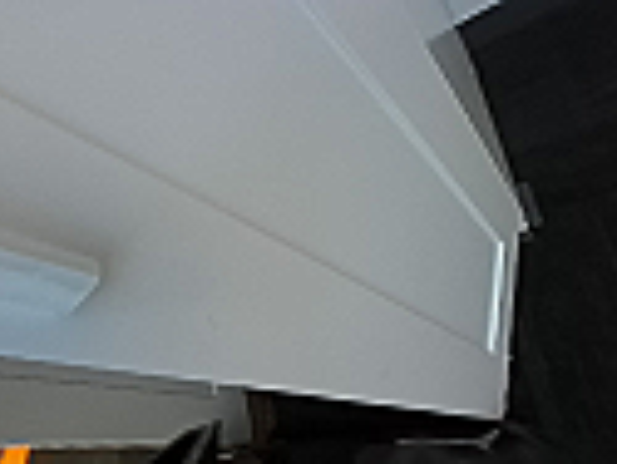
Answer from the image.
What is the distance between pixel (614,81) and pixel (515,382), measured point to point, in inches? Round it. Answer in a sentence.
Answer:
The estimated distance from pixel (515,382) to pixel (614,81) is 26 in.
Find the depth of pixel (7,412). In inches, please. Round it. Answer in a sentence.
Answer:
The z-distance from the camera to pixel (7,412) is 26 in.
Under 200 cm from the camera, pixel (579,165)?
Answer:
Yep.
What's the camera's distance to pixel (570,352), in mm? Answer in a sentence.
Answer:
From the viewpoint of this photo, pixel (570,352) is 818 mm away.
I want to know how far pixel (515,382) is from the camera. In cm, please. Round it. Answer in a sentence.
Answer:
From where the picture was taken, pixel (515,382) is about 85 cm away.
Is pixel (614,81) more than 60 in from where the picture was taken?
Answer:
Nope.
